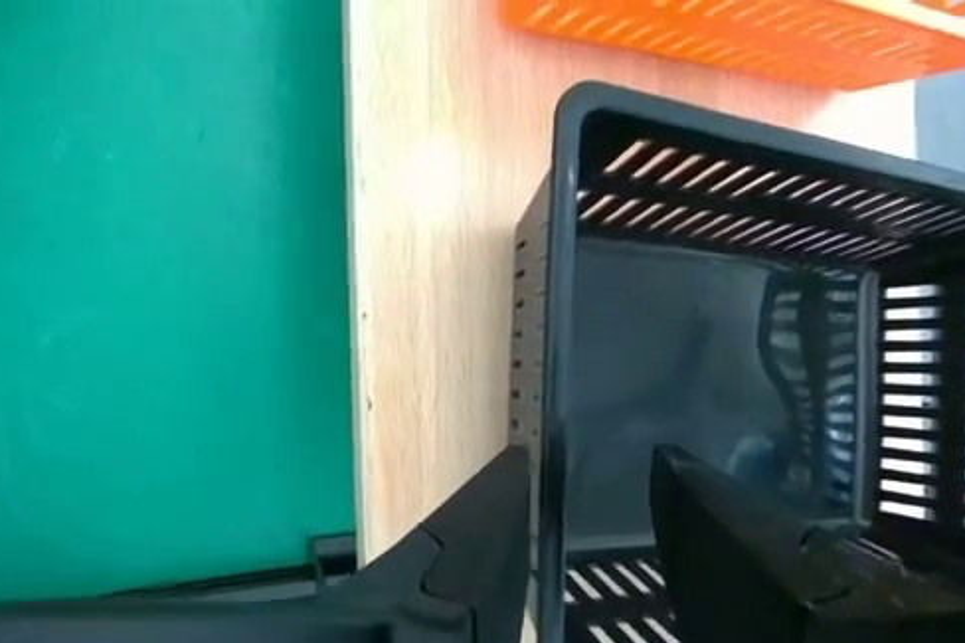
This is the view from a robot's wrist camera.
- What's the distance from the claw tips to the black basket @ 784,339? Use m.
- roughly 0.105 metres
